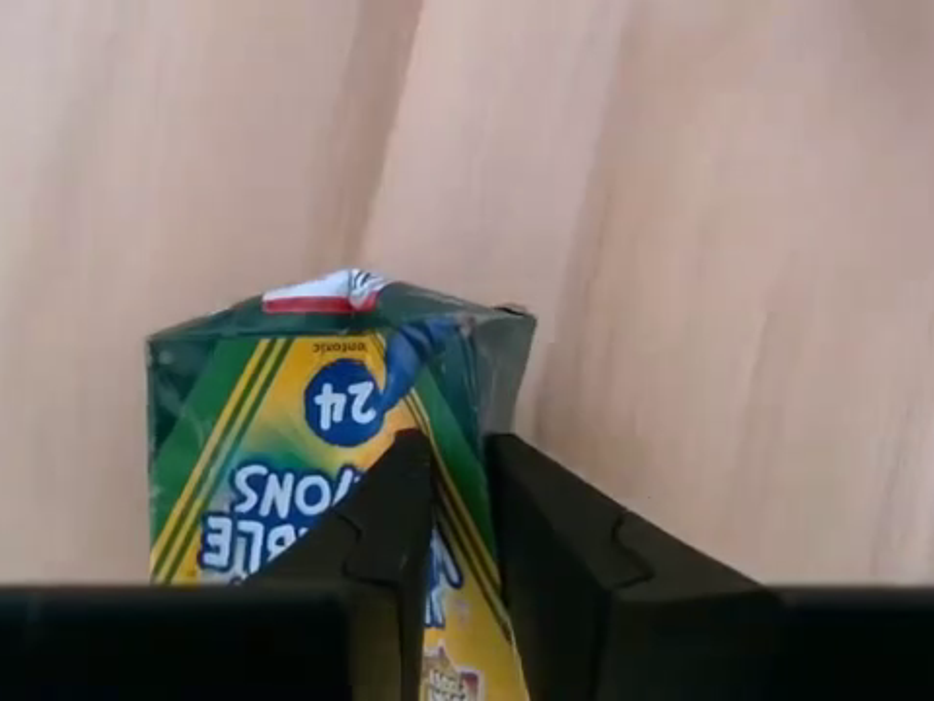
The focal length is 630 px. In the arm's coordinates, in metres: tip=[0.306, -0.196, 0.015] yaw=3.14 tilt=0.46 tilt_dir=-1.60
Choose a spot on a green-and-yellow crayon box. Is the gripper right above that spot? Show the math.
Green-and-yellow crayon box: pixel (331, 439)
Where the gripper would land: (462, 466)
Error right in the image ≈ -0.021 m
Error up in the image ≈ 0.005 m
Image right, in the arm's axes = (cos(yaw), sin(yaw)) = (cos(3.14), sin(3.14)) = (-1.000, 0.002)
Image up, in the arm's axes = (-sin(yaw), cos(yaw)) = (-0.002, -1.000)
Move = error right × image right + error up × image up = -0.021 × (-1.000, 0.002) + 0.005 × (-0.002, -1.000) = (0.021, -0.005) m
Goal = tip + move = (0.306, -0.196) + (0.021, -0.005) = (0.327, -0.201) m
Length of the move = √(0.021² + (-0.005)²) = 0.022 m
Lined up (within 0.02 m)? 0.022 ≥ 0.02, so no
